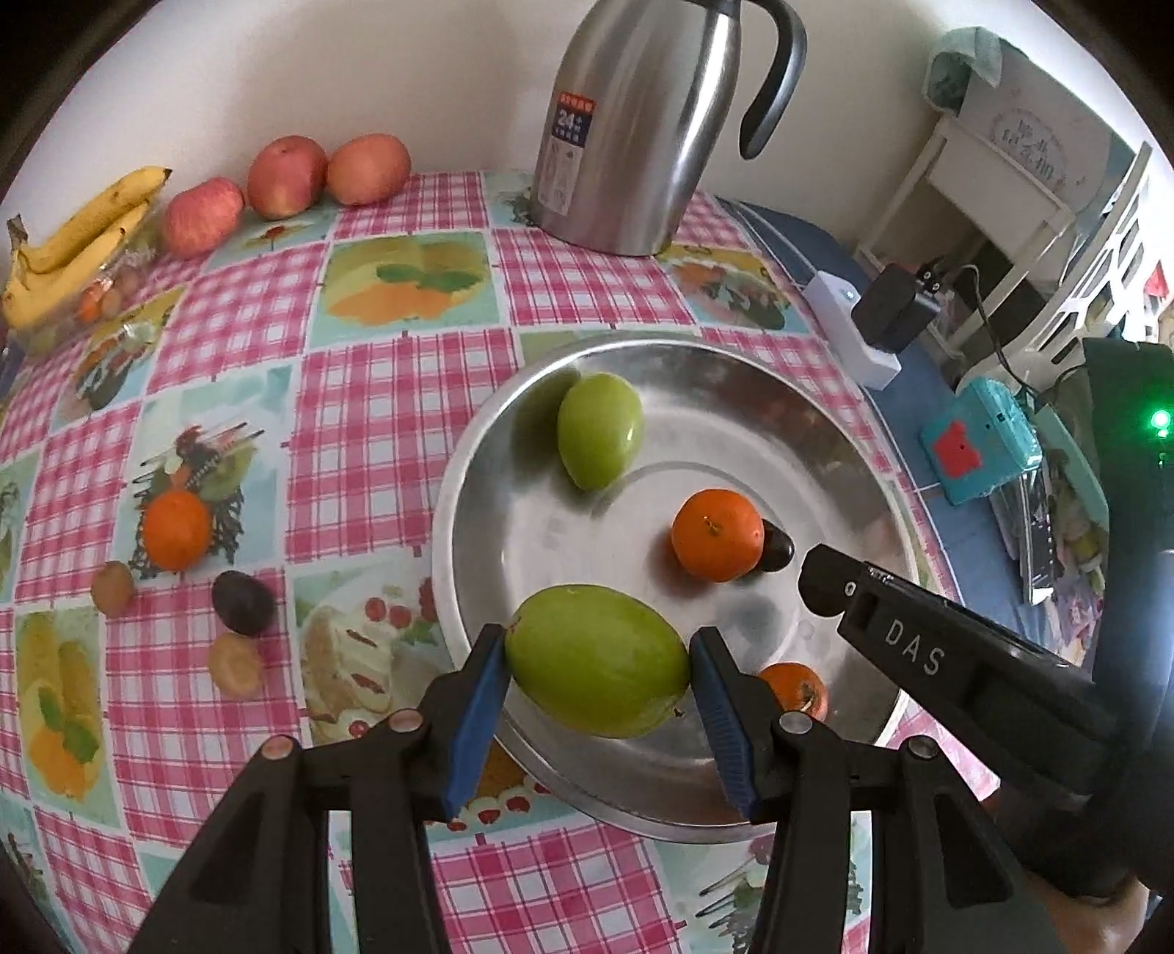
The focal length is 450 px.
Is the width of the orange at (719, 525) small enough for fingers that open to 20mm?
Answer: No.
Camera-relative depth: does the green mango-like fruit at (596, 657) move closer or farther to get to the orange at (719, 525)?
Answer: Farther.
